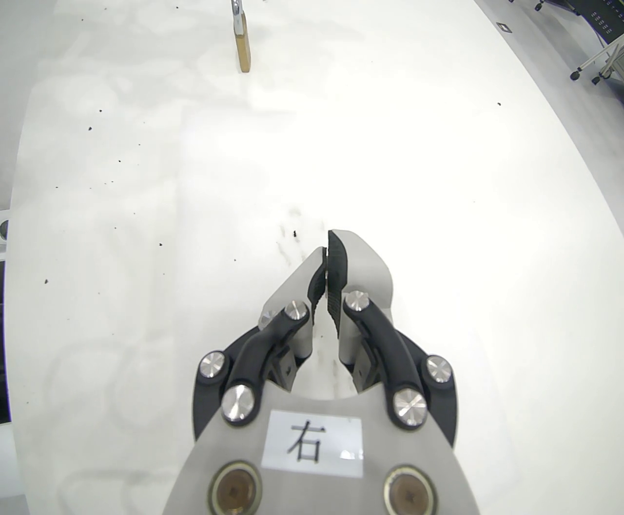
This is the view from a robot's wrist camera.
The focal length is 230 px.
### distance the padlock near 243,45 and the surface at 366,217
Around 8 inches.

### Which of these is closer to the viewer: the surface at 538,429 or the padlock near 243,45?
The surface at 538,429.

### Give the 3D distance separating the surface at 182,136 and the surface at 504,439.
Around 14 inches.

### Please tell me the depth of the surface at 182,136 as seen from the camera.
Around 8 inches.

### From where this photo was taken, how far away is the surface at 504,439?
Around 6 inches.

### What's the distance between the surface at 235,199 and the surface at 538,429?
Around 12 inches.

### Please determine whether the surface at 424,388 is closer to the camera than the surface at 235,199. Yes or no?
Yes.

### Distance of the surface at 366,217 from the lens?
Around 8 inches.

